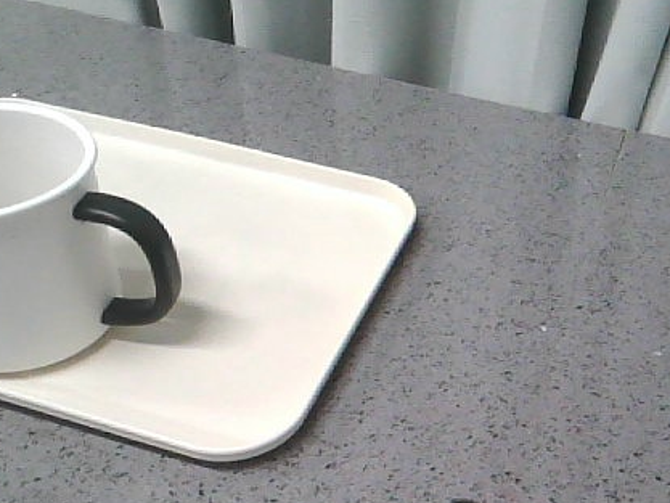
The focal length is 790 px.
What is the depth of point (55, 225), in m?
0.32
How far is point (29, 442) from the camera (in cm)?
33.0
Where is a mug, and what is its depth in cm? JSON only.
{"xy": [23, 277], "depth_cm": 31.8}
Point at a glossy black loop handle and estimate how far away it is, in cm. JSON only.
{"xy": [119, 212], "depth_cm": 32.3}
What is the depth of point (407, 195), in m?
0.46
